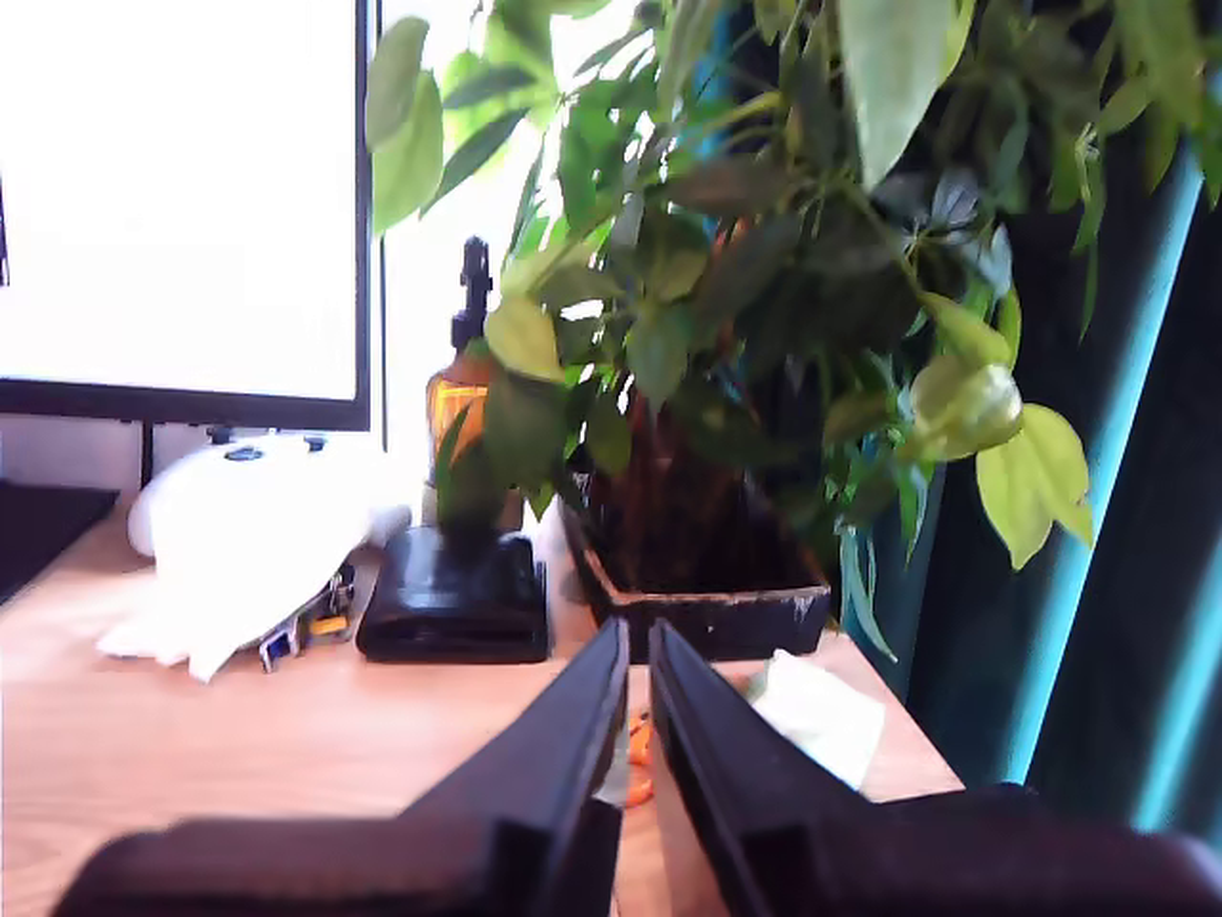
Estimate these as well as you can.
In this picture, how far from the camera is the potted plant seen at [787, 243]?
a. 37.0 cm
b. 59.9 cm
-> a
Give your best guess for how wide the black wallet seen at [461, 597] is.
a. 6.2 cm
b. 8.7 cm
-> b
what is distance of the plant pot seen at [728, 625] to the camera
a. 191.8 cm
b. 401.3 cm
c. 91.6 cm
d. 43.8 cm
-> d
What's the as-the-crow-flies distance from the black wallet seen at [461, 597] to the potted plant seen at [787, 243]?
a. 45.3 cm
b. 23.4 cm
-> b
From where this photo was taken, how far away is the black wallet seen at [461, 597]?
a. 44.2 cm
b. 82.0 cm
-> a
